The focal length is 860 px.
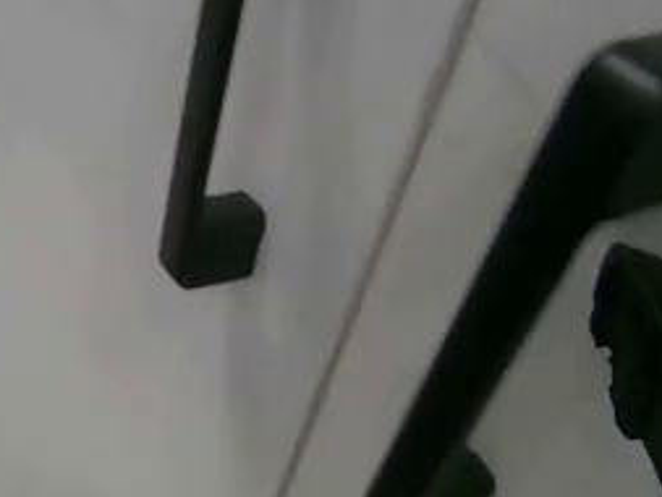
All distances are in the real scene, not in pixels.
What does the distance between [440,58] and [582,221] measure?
0.160 feet

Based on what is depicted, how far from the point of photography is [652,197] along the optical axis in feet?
0.361

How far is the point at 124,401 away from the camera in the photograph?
0.281 metres

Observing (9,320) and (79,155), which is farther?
(9,320)

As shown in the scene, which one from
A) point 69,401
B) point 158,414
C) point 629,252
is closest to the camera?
point 629,252

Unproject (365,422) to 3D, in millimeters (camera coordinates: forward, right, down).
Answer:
(177, 6, 36)

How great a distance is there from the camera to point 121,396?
282 millimetres

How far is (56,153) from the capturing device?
288 mm

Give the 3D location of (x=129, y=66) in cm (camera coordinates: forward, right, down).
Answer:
(22.9, -5.6, -4.9)

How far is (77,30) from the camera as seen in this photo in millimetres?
253

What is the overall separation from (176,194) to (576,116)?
103 mm

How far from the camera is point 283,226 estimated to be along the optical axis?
0.187 m

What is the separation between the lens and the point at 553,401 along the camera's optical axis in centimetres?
13.8

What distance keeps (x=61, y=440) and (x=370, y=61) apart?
0.256 metres

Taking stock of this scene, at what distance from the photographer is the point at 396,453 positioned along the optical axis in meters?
0.138

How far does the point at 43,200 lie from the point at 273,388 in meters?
0.150

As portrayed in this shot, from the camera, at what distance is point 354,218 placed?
0.168 metres

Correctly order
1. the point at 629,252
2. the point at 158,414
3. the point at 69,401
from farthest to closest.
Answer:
the point at 69,401
the point at 158,414
the point at 629,252

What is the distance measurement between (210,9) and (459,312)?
0.078 m

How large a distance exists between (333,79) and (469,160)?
0.118 ft

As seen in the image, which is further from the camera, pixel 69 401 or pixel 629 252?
pixel 69 401

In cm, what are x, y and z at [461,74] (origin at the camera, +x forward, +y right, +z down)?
(14.1, 2.0, -2.7)
